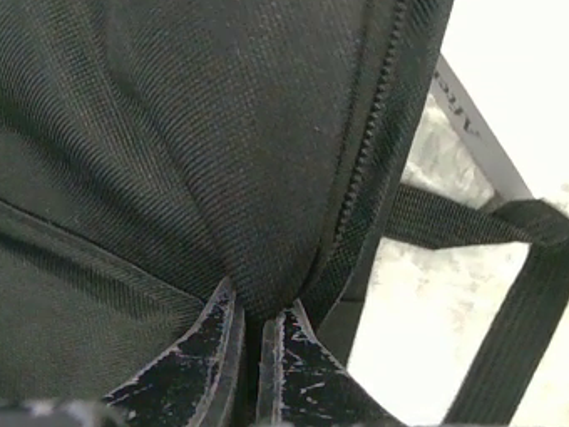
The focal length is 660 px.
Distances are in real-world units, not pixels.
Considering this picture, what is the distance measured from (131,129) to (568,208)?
211mm

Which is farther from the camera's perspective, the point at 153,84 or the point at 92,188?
the point at 92,188

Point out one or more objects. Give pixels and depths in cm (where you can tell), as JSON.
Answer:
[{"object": "black strap", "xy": [519, 300], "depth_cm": 29.0}, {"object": "zipper", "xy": [387, 116]}]

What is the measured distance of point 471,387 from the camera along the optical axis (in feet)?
0.95

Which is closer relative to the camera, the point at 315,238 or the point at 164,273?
the point at 315,238

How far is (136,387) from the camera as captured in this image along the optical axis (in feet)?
0.28

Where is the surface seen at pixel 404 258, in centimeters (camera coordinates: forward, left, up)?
(29.1, -5.3, -2.0)

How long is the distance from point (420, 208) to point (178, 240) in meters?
0.14

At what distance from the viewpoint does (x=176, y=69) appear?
0.12m

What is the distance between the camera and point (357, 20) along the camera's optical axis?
0.370ft

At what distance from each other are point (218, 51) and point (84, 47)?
5.9 centimetres

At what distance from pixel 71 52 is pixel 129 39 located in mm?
38

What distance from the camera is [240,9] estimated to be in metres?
0.11

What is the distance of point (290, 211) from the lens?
11.7 cm

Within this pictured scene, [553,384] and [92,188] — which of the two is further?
[553,384]

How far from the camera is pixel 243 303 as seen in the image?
0.407ft

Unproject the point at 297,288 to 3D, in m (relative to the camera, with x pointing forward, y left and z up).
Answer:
(0.124, -0.002, -0.014)

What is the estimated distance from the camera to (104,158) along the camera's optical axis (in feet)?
0.56
